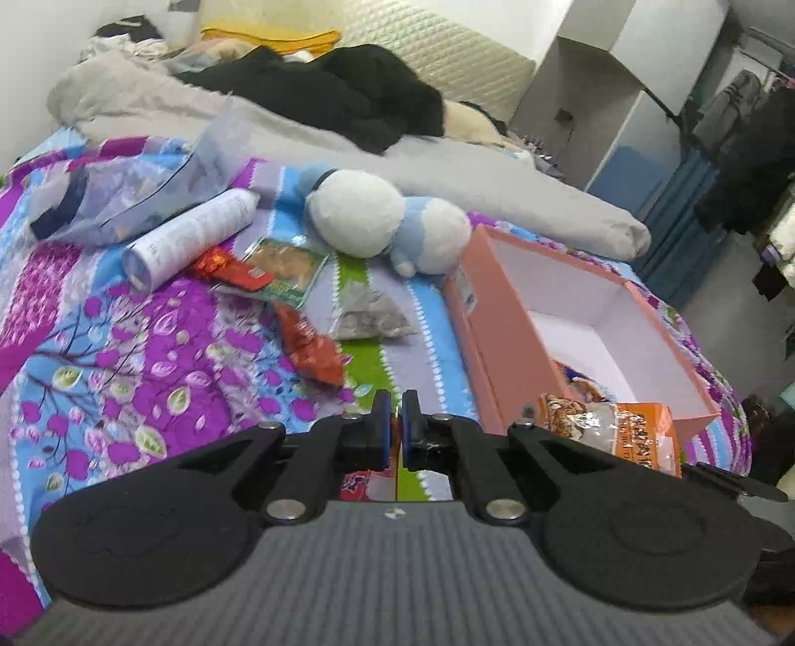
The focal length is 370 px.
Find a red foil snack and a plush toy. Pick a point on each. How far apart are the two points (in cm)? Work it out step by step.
Red foil snack: at (313, 353), depth: about 36.4 cm
Plush toy: at (360, 214), depth: about 47.3 cm
Gap across the image: about 17.2 cm
Depth gap = 47.3 - 36.4 = 10.9 cm
Total distance = sqrt(gap across the image^2 + depth gap^2) = sqrt(17.2^2 + 10.9^2) = 20.4 cm
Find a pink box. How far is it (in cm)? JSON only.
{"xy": [550, 301], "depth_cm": 59.4}
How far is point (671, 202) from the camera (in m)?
2.031
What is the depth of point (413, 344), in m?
0.437
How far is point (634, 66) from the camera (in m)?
1.341
